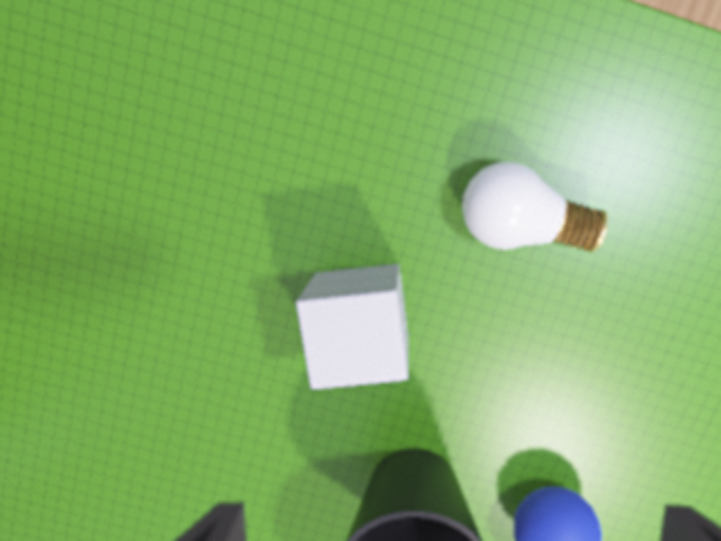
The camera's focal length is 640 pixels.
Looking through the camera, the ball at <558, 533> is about 0.37 m away.
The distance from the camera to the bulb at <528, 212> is 0.34 m.
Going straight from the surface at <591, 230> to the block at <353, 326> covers 0.14 m.
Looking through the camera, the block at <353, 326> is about 0.33 m away.
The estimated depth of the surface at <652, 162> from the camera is 0.37 m.
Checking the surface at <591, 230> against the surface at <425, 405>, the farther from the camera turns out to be the surface at <425, 405>.
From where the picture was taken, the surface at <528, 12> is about 0.36 m away.
